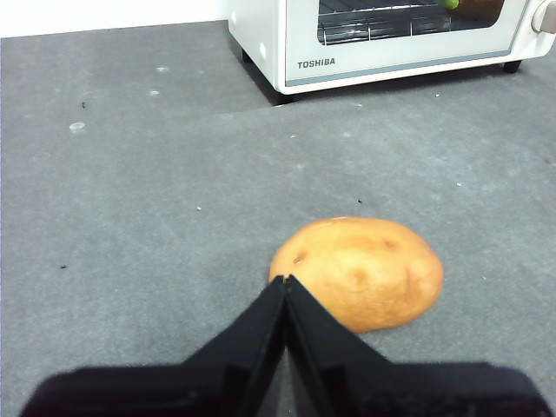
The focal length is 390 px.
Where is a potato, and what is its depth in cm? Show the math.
Location: (358, 272)
Endpoints: (298, 230), (427, 308)
Span in pixels = sqrt((427 - 298)^2 + (308 - 230)^2) = 151 px
Actual span ≈ 7.8 cm
Depth = focal length * actual span / span in pixels = 390 * 7.8 / 151 = 20.1 cm
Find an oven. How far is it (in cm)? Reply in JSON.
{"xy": [382, 36], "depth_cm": 41.7}
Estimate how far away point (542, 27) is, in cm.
45.7
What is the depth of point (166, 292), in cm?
24.9
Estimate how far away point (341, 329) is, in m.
0.092
